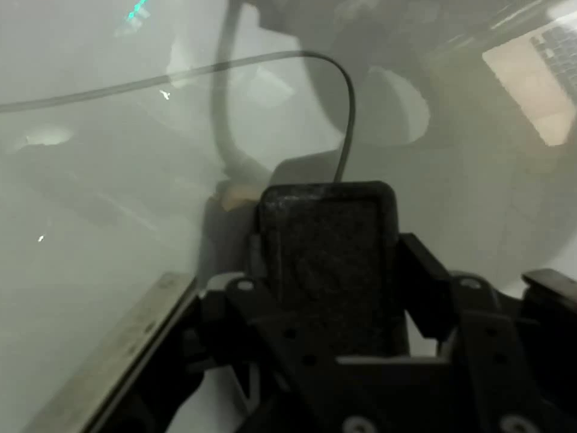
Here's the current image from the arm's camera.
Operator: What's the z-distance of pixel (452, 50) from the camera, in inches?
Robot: ~9.6 in.
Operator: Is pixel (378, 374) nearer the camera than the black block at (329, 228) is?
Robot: Yes.
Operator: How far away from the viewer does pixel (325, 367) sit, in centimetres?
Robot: ~8.6 cm.
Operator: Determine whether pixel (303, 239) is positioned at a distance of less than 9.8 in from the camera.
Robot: Yes.
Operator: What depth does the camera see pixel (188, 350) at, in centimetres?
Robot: ~11.2 cm.
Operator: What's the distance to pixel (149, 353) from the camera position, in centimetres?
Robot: ~9.2 cm.
